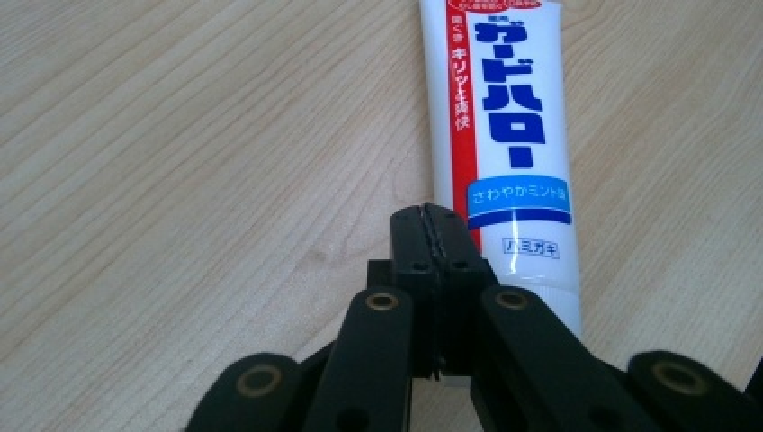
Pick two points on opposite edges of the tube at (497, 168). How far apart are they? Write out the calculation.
True span ≈ 4.0 cm
Opposite edges: (435, 173), (567, 164)
Apparent span = √((567 − 435)² + (173 − 164)²) = 132 px
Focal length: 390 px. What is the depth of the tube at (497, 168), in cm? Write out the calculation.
Distance from the camera = focal length × true span ÷ apparent span = 390 × 4.0 ÷ 132 = 11.8 cm
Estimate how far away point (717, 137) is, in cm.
15.5
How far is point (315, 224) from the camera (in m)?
0.137
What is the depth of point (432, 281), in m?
0.078
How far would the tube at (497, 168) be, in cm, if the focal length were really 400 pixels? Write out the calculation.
Distance from the camera = focal length × true span ÷ apparent span = 400 × 4.0 ÷ 132 = 12.1 cm
